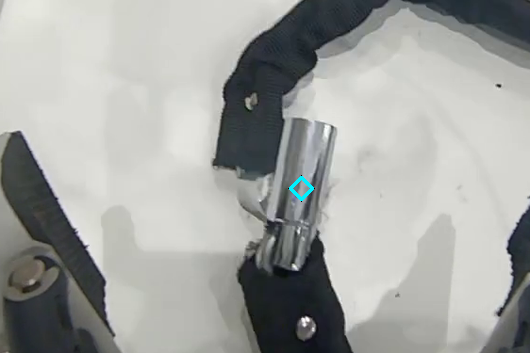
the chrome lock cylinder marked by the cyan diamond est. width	1.9 centimetres
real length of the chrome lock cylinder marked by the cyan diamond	4.9 centimetres
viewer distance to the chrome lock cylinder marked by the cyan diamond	14.6 centimetres
